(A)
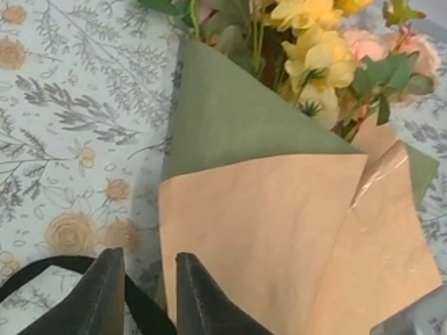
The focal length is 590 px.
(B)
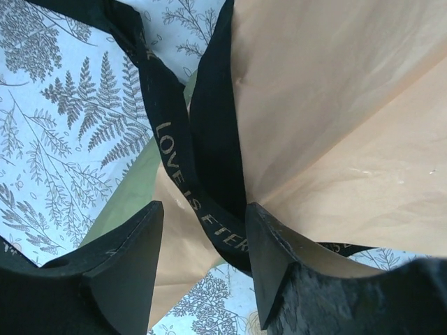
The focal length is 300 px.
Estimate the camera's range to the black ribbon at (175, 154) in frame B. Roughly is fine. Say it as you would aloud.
one hundred sixty-three millimetres
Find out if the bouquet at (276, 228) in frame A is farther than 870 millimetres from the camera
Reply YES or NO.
NO
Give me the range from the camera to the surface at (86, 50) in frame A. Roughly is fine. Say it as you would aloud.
four hundred ninety-six millimetres
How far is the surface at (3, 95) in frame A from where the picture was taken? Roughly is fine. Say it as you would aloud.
four hundred forty-eight millimetres
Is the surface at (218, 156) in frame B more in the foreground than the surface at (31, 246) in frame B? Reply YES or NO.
YES
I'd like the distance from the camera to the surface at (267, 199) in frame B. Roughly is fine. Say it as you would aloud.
one hundred eighty-four millimetres
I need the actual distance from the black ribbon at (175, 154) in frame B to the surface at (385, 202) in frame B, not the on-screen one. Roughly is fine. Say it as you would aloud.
one hundred twenty-eight millimetres
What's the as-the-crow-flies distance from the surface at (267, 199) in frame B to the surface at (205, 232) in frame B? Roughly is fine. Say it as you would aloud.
forty-two millimetres
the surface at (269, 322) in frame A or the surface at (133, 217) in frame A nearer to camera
the surface at (269, 322) in frame A
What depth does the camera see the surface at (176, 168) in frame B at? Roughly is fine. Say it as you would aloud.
one hundred sixty-four millimetres
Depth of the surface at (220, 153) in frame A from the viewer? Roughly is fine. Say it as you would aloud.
four hundred fifty millimetres
